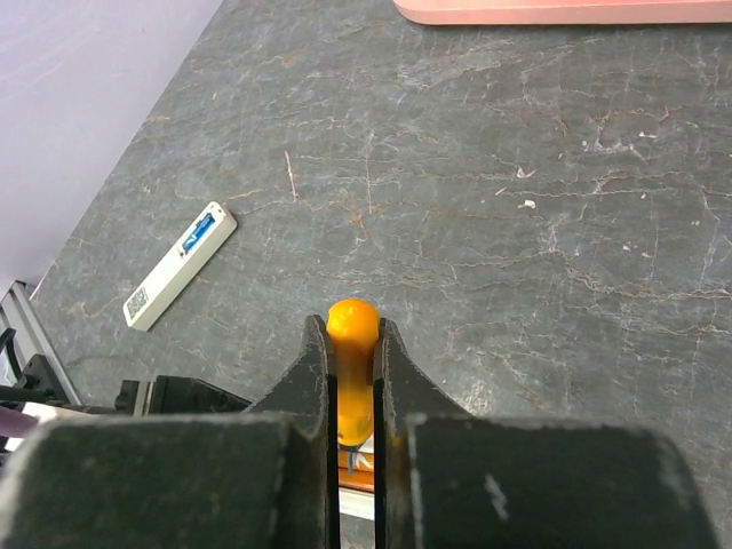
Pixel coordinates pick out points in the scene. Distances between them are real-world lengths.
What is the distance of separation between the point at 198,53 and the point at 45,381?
484mm

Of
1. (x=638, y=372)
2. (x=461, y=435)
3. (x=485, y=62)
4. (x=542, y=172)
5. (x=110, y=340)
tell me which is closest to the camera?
(x=461, y=435)

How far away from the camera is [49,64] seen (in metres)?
0.62

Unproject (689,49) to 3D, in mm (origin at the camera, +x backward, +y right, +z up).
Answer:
(-271, 199, 138)

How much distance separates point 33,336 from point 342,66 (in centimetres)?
51.8

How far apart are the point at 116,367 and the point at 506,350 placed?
1.307 feet

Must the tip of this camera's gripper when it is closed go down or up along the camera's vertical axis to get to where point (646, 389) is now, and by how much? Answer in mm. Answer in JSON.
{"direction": "down", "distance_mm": 38}

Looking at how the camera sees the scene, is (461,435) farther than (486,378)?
No

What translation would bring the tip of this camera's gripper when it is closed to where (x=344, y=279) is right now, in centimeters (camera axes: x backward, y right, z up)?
(-19.5, -1.2, 1.5)

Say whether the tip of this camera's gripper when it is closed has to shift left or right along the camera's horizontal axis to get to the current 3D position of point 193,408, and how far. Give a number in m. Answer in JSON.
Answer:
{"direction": "left", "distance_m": 0.081}

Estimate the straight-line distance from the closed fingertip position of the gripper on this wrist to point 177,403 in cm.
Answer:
11.3

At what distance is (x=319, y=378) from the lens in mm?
102

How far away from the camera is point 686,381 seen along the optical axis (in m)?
0.21

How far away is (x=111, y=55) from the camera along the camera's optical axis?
0.66m

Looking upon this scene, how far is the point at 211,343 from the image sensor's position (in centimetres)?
39.8

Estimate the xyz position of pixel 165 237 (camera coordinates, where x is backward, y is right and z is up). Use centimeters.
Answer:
(-50.5, -22.5, 4.3)

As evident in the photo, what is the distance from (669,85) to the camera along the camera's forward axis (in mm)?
269

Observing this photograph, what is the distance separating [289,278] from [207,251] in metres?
0.11

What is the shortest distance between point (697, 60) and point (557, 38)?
94 mm

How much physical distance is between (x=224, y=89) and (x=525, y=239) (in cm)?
45.0

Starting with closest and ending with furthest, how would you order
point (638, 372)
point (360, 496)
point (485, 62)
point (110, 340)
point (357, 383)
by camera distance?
1. point (357, 383)
2. point (638, 372)
3. point (360, 496)
4. point (485, 62)
5. point (110, 340)

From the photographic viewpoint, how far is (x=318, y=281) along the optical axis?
358 mm

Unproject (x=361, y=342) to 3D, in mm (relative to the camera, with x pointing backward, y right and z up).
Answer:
(-123, -1, -19)

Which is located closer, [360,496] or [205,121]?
[360,496]

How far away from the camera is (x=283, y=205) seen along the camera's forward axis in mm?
416

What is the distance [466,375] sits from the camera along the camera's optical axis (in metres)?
0.27

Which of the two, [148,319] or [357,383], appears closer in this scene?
[357,383]
